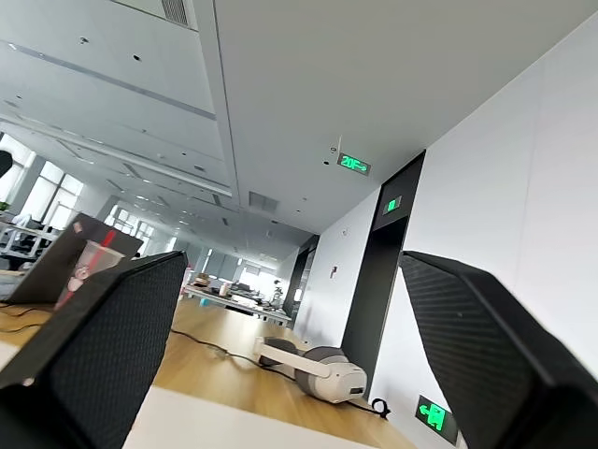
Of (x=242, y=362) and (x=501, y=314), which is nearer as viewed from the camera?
(x=501, y=314)

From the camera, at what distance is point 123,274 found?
6.8 centimetres

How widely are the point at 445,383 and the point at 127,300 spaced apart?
0.084 metres

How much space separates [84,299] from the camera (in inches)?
2.38

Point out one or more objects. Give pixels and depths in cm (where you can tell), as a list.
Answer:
- green ceiling sign (355,164)
- white headset (314,365): 59.4 cm
- wooden desk (210,359): 64.3 cm

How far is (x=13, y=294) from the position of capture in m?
0.568

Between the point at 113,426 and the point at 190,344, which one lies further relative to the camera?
the point at 190,344

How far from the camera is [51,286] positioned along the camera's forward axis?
2.071 ft

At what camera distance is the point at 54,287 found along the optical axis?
2.088 ft

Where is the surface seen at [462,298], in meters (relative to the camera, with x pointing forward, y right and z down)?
(0.068, 0.040, 0.014)

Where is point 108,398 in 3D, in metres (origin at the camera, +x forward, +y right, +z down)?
(0.062, -0.041, 0.034)

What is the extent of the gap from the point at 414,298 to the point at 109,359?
8.4cm

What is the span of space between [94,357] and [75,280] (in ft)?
2.409

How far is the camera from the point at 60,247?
1.987 ft

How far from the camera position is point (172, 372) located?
0.504m

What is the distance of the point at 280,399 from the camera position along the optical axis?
53.3cm

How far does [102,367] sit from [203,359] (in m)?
0.637

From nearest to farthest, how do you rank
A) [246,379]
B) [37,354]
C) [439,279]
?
[37,354]
[439,279]
[246,379]
